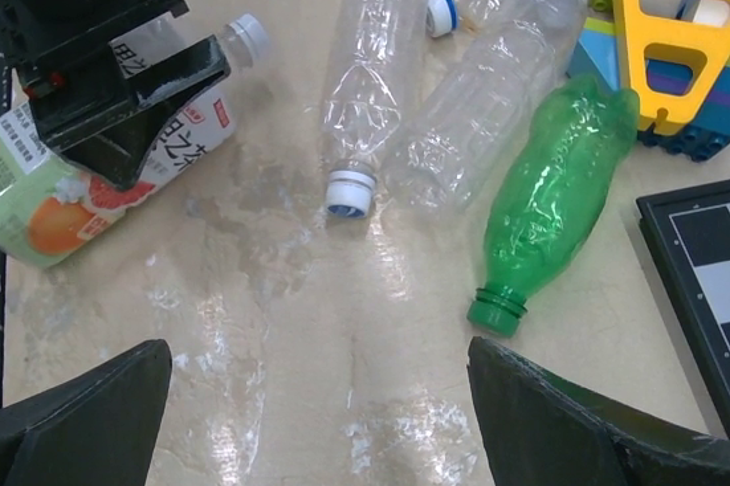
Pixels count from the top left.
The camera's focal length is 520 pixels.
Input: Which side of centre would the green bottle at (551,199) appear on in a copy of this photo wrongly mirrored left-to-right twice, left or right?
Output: right
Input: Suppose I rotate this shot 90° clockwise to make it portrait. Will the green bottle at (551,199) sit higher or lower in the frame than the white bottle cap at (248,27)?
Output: lower
